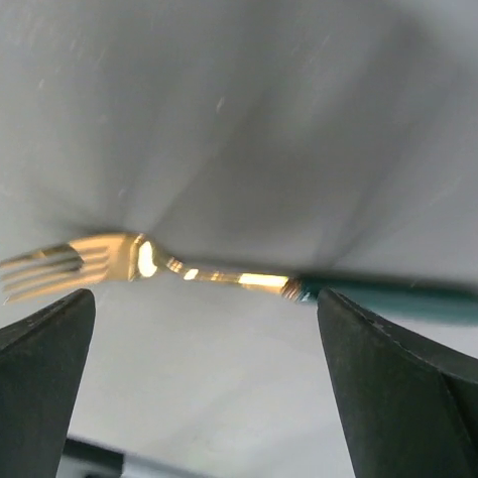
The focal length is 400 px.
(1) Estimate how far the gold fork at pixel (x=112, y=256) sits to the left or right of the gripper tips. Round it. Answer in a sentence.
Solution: I'd say 4 centimeters to the left.
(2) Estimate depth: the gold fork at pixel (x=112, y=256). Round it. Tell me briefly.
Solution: Looks like 15 centimeters.
